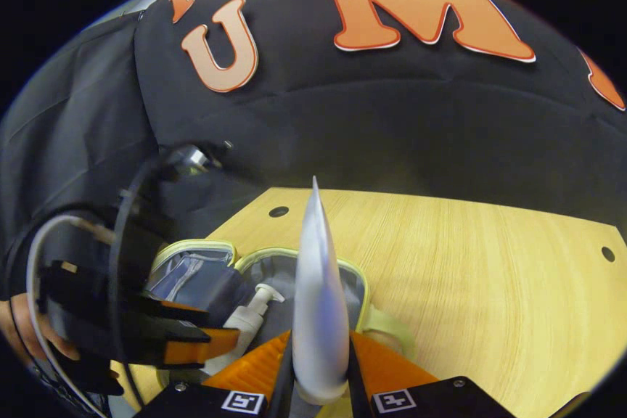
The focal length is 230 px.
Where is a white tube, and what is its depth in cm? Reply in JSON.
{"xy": [321, 315], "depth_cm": 10.2}
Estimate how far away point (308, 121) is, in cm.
46.0
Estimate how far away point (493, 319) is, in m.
0.231
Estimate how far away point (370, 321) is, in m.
0.261
